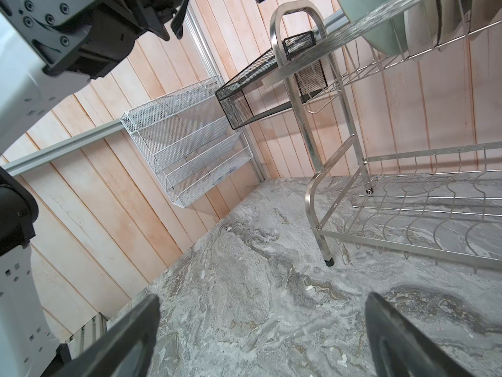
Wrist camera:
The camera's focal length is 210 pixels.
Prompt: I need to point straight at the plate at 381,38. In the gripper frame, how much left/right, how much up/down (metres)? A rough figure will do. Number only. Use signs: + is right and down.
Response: (0.12, -0.12)

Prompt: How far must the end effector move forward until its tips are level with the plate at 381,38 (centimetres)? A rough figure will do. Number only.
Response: 20

